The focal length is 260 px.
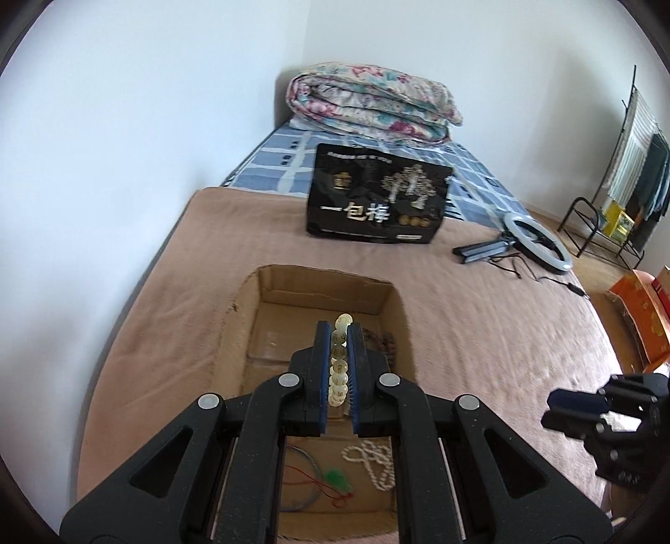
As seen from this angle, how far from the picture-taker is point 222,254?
14.34 inches

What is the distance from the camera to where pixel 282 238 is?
41.1 cm

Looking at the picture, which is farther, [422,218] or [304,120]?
[304,120]

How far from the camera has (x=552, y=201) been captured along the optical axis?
1540 millimetres

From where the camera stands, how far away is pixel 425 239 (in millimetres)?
452

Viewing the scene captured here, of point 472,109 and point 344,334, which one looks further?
point 472,109

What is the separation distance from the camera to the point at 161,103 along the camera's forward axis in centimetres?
26.6

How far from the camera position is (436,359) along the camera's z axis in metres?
0.290

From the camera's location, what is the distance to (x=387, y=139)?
98.0 cm

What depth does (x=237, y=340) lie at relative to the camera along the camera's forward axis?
0.237 metres

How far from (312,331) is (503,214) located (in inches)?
27.49

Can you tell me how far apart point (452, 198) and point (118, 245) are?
771 mm

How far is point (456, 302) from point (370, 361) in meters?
0.325

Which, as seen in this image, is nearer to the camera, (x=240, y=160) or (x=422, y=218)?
(x=422, y=218)

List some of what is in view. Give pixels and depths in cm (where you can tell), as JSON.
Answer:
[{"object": "white pearl strand", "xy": [373, 463]}, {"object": "black printed carton", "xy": [377, 197], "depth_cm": 39.6}, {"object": "folded floral quilt", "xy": [369, 101], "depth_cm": 87.4}, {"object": "pale yellow bead bracelet", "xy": [339, 368]}, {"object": "open cardboard box", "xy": [251, 331], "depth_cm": 27.5}]

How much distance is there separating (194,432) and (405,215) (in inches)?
16.34

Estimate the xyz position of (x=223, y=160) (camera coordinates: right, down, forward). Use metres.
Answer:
(-0.277, -0.255, 0.553)

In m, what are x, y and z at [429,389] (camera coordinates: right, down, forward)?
(0.107, 0.145, 0.259)
